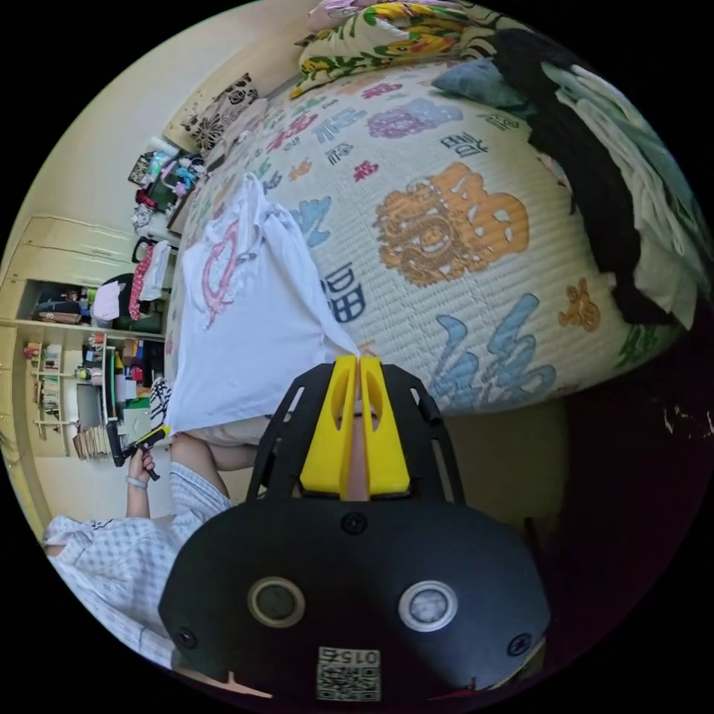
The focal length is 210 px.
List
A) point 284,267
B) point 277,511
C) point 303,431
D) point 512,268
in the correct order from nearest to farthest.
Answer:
1. point 277,511
2. point 303,431
3. point 512,268
4. point 284,267

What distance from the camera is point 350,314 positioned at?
0.868ft

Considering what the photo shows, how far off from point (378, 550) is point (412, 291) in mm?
237

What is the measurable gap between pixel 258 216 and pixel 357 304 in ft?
1.240

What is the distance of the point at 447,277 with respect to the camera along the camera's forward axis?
21.2 cm

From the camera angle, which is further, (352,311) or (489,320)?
(352,311)

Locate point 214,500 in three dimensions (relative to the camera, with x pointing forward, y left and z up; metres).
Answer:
(0.430, 0.412, -0.389)

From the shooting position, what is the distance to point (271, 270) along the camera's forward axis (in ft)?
1.149

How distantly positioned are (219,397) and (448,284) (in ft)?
1.619

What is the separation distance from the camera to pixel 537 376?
18.5cm

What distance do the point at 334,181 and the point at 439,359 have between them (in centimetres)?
36.1

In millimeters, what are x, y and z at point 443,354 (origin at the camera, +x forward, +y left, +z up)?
(216, -91, 9)

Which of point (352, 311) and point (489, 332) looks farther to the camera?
point (352, 311)

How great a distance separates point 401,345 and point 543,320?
163 millimetres

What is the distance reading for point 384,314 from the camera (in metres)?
0.243

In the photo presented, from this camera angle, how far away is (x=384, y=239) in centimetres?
24.8

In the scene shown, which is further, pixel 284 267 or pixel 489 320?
pixel 284 267

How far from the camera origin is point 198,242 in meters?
0.639

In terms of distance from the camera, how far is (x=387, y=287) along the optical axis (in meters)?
0.244

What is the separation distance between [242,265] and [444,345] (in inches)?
18.01

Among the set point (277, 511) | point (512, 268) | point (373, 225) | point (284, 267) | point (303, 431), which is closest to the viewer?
point (277, 511)

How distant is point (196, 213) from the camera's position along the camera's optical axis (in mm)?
769

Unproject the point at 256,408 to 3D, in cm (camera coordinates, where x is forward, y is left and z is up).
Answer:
(35.8, 19.4, -8.6)
